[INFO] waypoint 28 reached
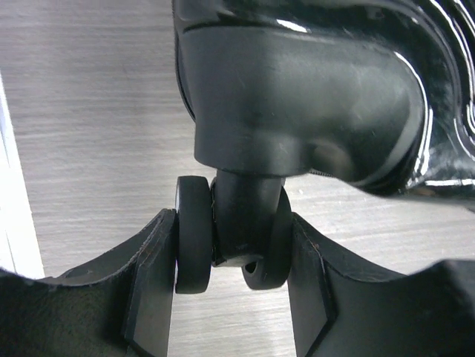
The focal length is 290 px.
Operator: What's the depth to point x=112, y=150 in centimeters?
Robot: 29.8 centimeters
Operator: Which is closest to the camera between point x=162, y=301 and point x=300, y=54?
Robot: point x=300, y=54
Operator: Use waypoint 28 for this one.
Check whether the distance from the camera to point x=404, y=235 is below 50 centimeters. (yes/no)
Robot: yes
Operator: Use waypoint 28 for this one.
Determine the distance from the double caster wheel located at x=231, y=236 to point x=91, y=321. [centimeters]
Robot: 6.4 centimeters
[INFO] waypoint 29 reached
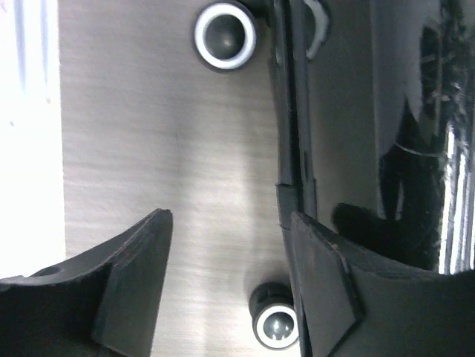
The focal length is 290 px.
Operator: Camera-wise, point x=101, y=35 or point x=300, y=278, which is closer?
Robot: point x=300, y=278
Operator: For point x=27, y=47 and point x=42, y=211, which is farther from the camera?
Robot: point x=42, y=211
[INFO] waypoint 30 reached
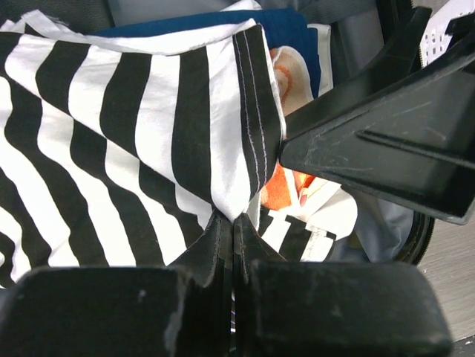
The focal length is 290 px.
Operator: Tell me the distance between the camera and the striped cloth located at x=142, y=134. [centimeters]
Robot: 18.0 centimeters
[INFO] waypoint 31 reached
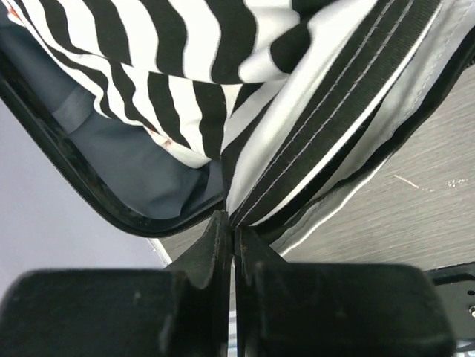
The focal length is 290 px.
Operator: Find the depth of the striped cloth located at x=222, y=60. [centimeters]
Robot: 16.9 centimeters
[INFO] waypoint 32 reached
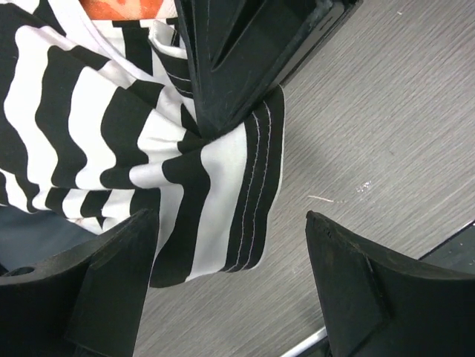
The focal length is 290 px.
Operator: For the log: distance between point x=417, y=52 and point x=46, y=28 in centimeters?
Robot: 28.4 centimeters
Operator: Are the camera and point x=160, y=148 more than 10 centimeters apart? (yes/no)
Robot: yes
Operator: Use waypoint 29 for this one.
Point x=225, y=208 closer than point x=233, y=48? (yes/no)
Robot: no
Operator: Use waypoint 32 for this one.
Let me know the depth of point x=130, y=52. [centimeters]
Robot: 19.9 centimeters
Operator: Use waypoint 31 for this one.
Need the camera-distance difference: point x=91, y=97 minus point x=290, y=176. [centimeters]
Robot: 14.7 centimeters
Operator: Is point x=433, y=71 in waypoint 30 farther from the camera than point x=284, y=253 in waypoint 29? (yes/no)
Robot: no
